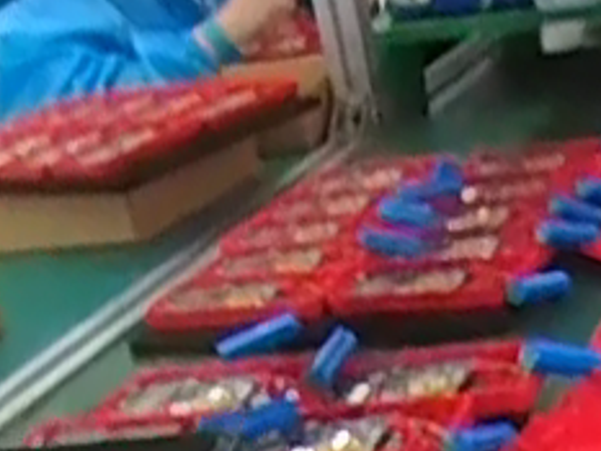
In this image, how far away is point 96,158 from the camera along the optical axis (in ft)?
3.99

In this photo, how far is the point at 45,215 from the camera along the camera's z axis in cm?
127.0

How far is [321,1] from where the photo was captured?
1.45 metres

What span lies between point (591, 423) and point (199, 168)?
64.9cm

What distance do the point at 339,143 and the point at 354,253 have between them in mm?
462

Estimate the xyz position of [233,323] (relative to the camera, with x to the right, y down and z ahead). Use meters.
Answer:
(-0.041, 0.061, 0.950)

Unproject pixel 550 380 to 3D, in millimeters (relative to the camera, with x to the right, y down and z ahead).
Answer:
(124, 77, 742)

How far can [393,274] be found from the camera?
967 millimetres

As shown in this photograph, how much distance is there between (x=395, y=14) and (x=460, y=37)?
7.6 cm

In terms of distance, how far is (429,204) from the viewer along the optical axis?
1.05 m

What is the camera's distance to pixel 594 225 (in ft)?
3.19

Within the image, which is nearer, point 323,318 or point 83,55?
point 323,318

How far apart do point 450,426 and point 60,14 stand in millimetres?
1187

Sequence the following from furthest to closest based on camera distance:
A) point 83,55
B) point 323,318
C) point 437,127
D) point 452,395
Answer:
1. point 83,55
2. point 437,127
3. point 323,318
4. point 452,395

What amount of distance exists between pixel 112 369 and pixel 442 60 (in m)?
0.73

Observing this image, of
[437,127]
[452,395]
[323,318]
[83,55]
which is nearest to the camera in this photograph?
[452,395]

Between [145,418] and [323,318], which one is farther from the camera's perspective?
[323,318]

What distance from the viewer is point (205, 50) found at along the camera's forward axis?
1.77 meters

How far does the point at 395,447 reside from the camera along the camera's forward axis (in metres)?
0.71

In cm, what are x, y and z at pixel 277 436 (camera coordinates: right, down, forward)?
(-1.1, 10.5, 75.8)

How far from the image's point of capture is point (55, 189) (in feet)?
4.09

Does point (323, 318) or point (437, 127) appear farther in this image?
point (437, 127)

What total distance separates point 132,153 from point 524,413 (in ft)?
1.81
